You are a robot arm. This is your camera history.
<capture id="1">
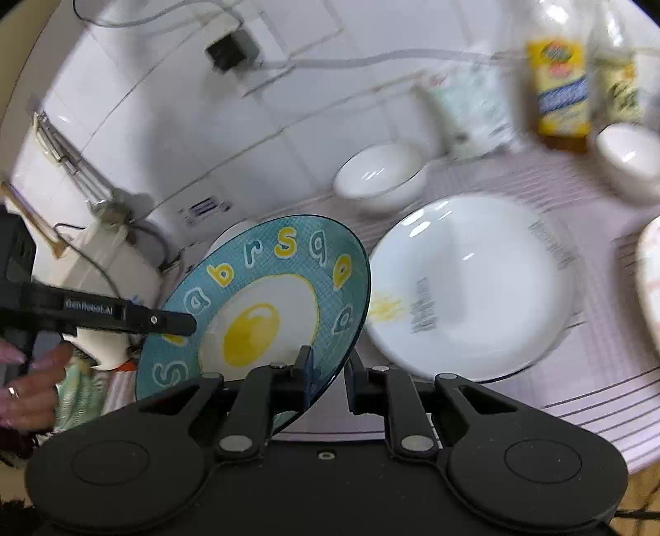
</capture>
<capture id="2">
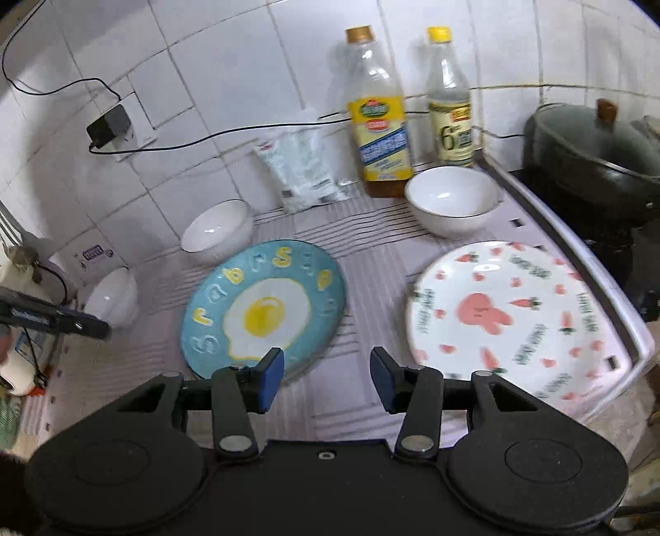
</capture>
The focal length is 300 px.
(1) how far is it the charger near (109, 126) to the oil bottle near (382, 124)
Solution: About 37.9 centimeters.
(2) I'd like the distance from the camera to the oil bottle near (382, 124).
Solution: It's about 36.5 centimeters away.
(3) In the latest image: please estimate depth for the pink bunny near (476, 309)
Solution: Approximately 28.9 centimeters.
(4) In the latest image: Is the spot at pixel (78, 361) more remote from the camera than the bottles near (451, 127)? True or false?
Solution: True
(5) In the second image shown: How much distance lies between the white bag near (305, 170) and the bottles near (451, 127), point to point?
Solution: Best guess: 22.7 centimeters.
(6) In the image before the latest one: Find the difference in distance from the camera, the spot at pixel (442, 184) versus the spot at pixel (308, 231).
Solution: By about 15.6 centimeters.
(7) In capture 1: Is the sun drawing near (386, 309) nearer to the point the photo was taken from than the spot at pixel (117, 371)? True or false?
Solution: True
